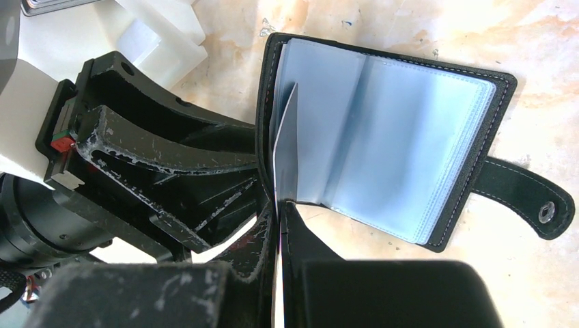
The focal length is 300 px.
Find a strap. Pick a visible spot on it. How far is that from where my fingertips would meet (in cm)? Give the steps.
Where the fingertips would meet: pixel (281, 206), depth: about 14.9 cm
Strap: pixel (507, 184), depth: about 15.4 cm
Forward = object depth - fingertip depth = 15.4 - 14.9 = 0.5 cm
Right of the fingertips: about 11.9 cm
Down from the fingertips: about -1.1 cm
Total distance = sqrt(forward^2 + right^2 + down^2) = sqrt(0.5^2 + 11.9^2 + (-1.1)^2) = 12.0 cm
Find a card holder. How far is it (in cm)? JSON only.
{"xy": [362, 206], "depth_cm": 18.2}
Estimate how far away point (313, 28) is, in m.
0.187
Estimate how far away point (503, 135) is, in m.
0.153
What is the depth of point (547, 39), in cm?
13.8
